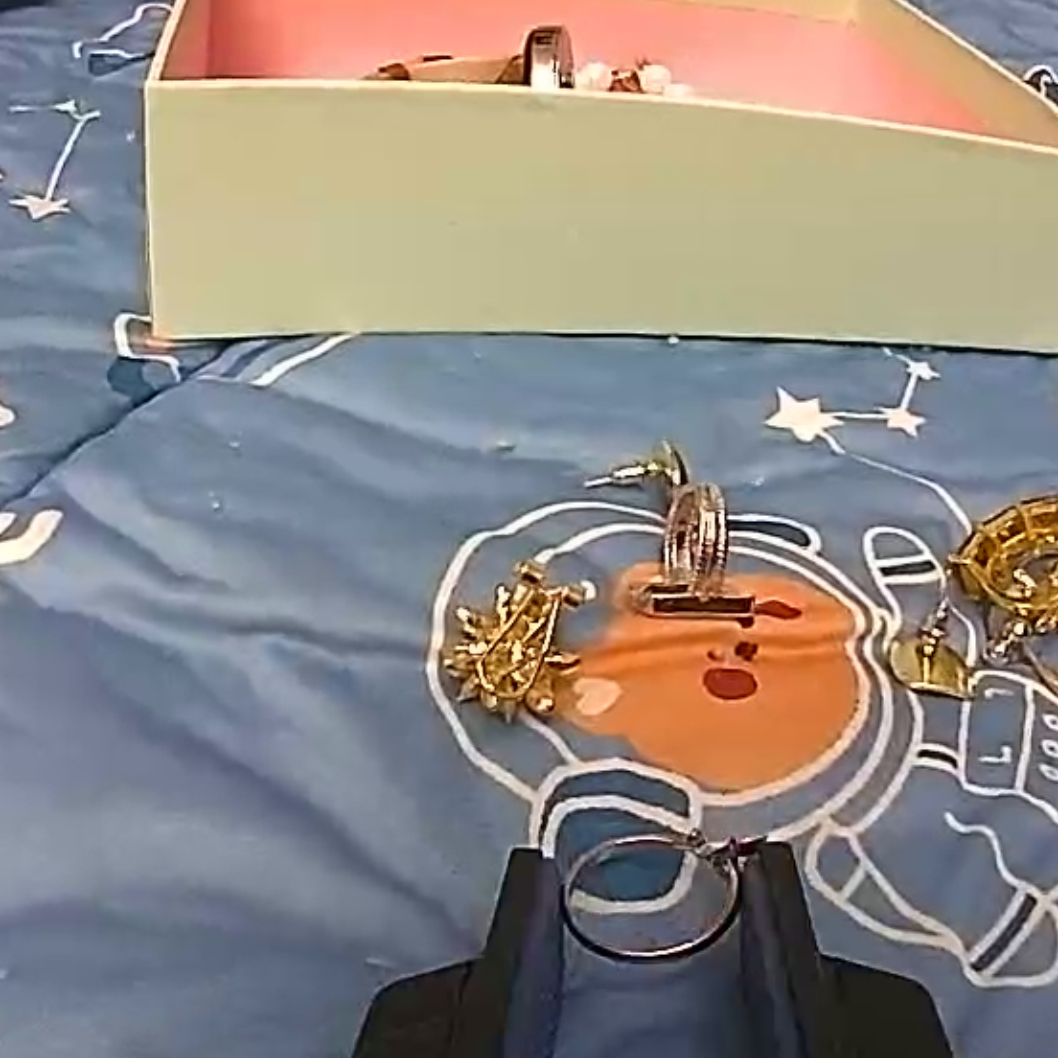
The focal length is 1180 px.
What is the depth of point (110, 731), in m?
0.127
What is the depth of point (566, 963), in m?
0.119
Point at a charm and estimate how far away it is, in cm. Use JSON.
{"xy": [506, 666], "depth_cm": 15.0}
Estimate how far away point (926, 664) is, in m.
0.172
